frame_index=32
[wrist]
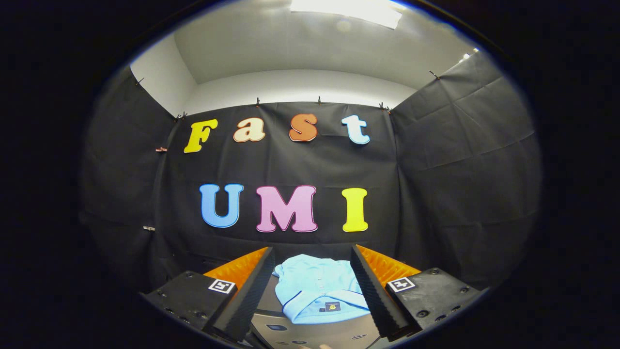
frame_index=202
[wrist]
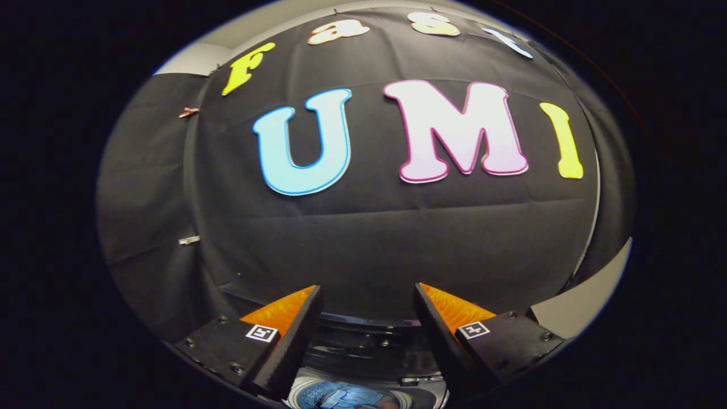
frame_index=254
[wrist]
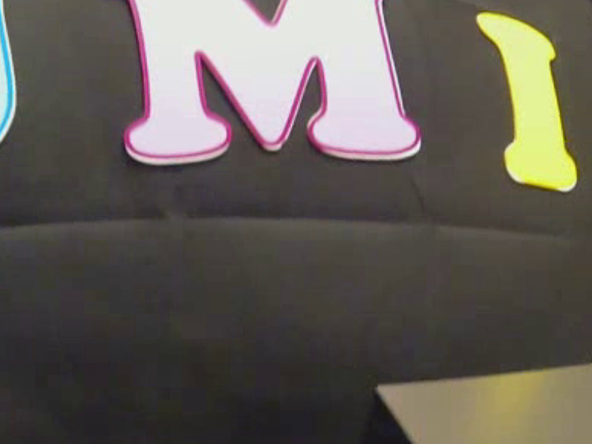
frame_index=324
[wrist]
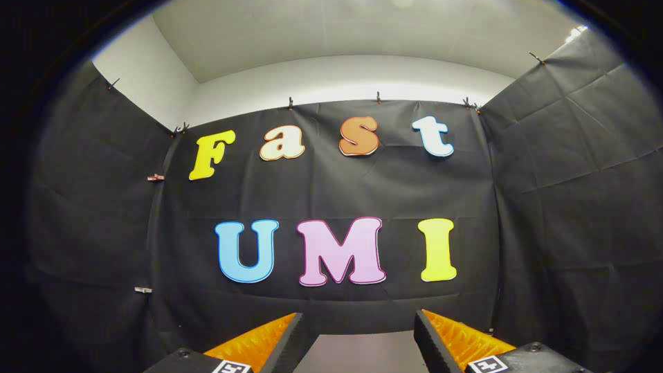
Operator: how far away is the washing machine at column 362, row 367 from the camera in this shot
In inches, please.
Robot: approx. 11 inches
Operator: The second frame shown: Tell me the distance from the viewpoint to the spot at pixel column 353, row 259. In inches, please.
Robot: approx. 19 inches
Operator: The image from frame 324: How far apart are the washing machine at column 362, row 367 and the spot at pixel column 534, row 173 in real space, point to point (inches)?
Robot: approx. 37 inches
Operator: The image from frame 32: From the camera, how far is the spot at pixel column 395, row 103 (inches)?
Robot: approx. 76 inches
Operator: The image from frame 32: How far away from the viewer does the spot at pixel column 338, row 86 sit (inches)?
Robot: approx. 75 inches
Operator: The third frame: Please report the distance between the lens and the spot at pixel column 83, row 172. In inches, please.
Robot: approx. 20 inches
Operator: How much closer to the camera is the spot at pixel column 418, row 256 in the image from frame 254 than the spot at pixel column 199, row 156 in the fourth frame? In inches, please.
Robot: 21 inches
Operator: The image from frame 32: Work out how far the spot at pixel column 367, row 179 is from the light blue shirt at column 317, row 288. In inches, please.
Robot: approx. 31 inches
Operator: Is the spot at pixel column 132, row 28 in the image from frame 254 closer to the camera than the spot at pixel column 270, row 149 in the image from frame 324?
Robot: yes
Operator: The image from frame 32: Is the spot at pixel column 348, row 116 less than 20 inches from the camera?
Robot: no
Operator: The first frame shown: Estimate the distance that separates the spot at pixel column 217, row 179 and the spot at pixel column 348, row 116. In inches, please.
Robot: approx. 41 inches
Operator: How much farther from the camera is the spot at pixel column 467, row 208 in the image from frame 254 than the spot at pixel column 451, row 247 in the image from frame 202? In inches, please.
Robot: 9 inches
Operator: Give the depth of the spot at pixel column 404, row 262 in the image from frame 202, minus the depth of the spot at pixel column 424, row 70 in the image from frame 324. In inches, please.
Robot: -63 inches
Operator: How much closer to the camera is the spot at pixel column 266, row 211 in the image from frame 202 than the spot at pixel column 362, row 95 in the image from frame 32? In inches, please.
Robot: 54 inches
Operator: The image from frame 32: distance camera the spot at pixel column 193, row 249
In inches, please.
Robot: approx. 28 inches
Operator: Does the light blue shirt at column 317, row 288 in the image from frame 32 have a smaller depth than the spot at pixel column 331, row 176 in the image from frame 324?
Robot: yes
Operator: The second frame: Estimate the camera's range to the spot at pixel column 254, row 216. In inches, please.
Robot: approx. 21 inches
